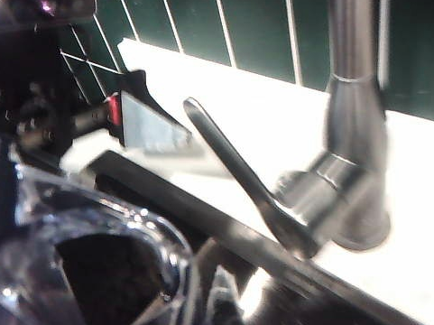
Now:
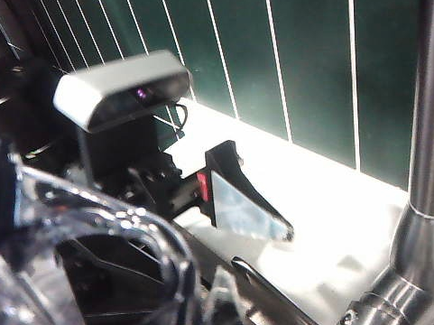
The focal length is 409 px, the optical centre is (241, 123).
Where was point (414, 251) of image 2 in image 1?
[341, 121]
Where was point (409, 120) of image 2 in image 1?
hidden
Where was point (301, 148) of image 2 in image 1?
[245, 71]
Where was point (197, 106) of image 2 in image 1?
[141, 49]
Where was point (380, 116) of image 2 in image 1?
[313, 21]
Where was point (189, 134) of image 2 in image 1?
hidden
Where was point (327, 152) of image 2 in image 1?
[269, 72]
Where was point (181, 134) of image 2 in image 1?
hidden
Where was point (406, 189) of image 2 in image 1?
hidden
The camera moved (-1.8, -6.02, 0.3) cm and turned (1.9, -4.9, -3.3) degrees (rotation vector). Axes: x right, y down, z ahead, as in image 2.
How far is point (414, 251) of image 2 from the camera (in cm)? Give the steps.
In image 1: (341, 121)
Lens distortion: small
Without the rotation = (341, 121) rotated by (-1.9, 4.9, 3.3) degrees = (379, 142)
Parallax in y = 142 - 251 = -109 px
Pixels from centre = 142 - 123 = 19 px
Depth = (focal length × move down - pixels from centre × move ahead) / parallax = (409 × (-6.02) - 19 × 0.3) / (-109) = (-2462.18 - 5.7) / (-109) = -2467.88 / (-109) = 22.6 cm
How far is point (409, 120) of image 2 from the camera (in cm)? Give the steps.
In image 1: hidden, so can't triangulate
Estimated depth ≈ 29.8 cm
